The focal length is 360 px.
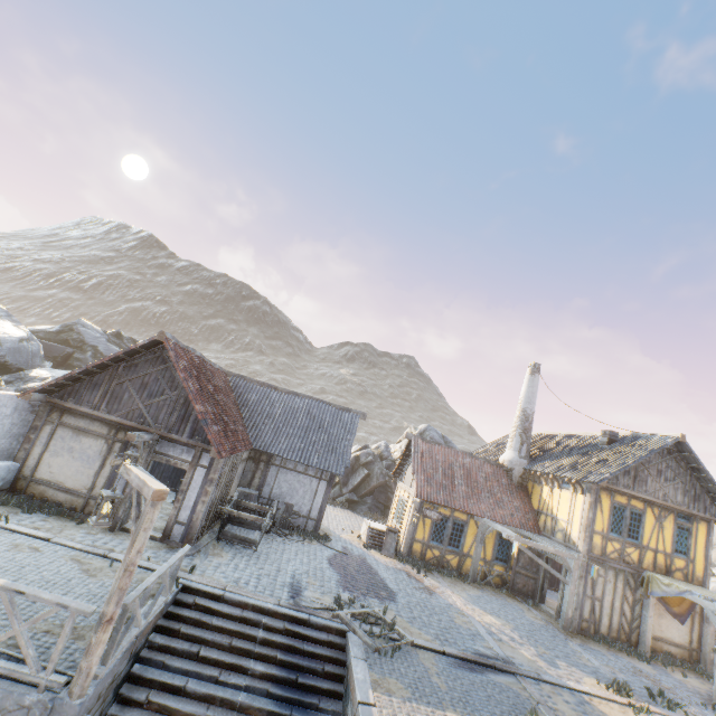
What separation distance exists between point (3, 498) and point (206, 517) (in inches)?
214

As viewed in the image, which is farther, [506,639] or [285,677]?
[506,639]

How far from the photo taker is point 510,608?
586 inches

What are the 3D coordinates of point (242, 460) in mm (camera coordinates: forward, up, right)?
(15062, -4307, -4872)

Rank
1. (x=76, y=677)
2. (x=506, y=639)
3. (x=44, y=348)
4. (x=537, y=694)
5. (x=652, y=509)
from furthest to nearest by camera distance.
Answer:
(x=44, y=348), (x=652, y=509), (x=506, y=639), (x=537, y=694), (x=76, y=677)

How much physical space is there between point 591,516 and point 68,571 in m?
18.0

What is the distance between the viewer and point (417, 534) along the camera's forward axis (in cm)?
1720

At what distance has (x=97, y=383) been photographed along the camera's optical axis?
37.1 ft

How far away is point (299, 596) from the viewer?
10211 mm

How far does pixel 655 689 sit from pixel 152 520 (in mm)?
16086

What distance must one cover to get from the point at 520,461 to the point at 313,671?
15.4 metres

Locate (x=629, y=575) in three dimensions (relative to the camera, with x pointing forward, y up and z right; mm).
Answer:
(14961, -9093, 11338)

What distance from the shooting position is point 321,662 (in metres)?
8.52

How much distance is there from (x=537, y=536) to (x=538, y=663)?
662 centimetres

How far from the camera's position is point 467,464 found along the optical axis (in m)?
19.7

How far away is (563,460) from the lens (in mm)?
18297

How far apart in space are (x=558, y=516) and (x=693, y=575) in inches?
212

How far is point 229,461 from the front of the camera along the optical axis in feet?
41.4

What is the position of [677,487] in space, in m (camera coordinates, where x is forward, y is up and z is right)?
(15.64, -5.65, 13.95)

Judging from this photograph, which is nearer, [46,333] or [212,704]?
[212,704]

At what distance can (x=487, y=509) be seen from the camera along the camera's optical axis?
58.3 ft

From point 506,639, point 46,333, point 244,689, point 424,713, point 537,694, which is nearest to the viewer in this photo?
point 424,713

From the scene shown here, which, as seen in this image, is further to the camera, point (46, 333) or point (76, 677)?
point (46, 333)
